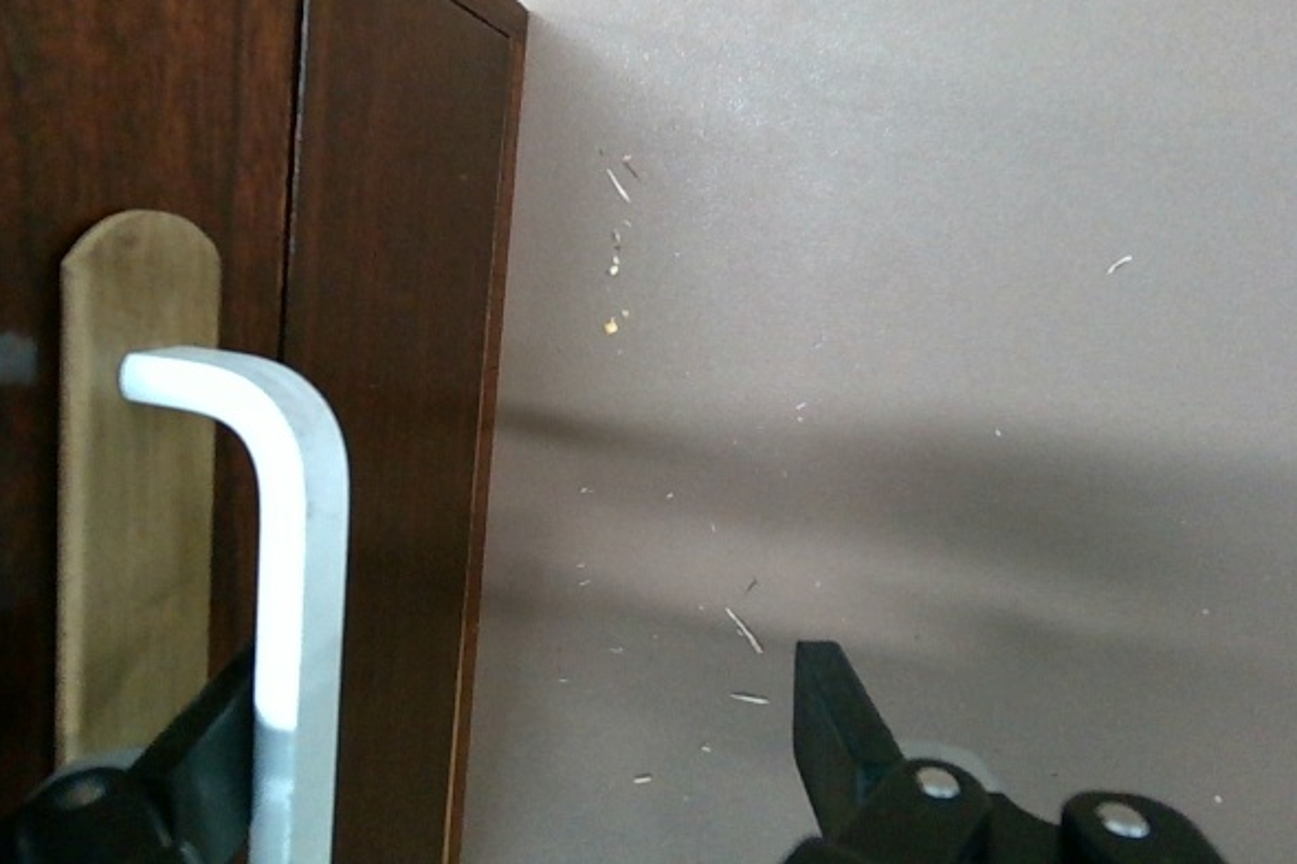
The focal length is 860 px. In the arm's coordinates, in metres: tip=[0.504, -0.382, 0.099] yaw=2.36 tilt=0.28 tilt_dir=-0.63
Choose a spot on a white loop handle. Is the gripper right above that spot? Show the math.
White loop handle: pixel (286, 559)
Spot straight below the gripper: (662, 499)
Error right in the image ≈ -0.021 m
Error up in the image ≈ 0.038 m (measured in the arm's xy plane; from this camera angle, the point appears below the landing spot)
Image right, in the arm's axes = (cos(yaw), sin(yaw)) = (cos(2.36), sin(2.36)) = (-0.710, 0.704)
Image up, in the arm's axes = (-sin(yaw), cos(yaw)) = (-0.704, -0.710)
Move = error right · image right + error up · image up = -0.021 · (-0.710, 0.704) + 0.038 · (-0.704, -0.710) = (-0.012, -0.042) m
Goal = tip + move = (0.504, -0.382) + (-0.012, -0.042) = (0.492, -0.424) m
Length of the move = √((-0.012)² + (-0.042)²) = 0.044 m
Lined up (within 0.02 m)? 0.044 ≥ 0.02, so no
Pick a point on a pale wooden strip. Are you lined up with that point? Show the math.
Pale wooden strip: pixel (135, 489)
Spot straight below the gripper: (662, 499)
Error right in the image ≈ -0.051 m
Error up in the image ≈ 0.045 m
Image right, in the arm's axes = (cos(yaw), sin(yaw)) = (cos(2.36), sin(2.36)) = (-0.710, 0.704)
Image up, in the arm's axes = (-sin(yaw), cos(yaw)) = (-0.704, -0.710)
Move = error right · image right + error up · image up = -0.051 · (-0.710, 0.704) + 0.045 · (-0.704, -0.710) = (0.005, -0.068) m
Goal = tip + move = (0.504, -0.382) + (0.005, -0.068) = (0.509, -0.450) m
Length of the move = √(0.005² + (-0.068)²) = 0.068 m
Lined up (within 0.02 m)? 0.068 ≥ 0.02, so no
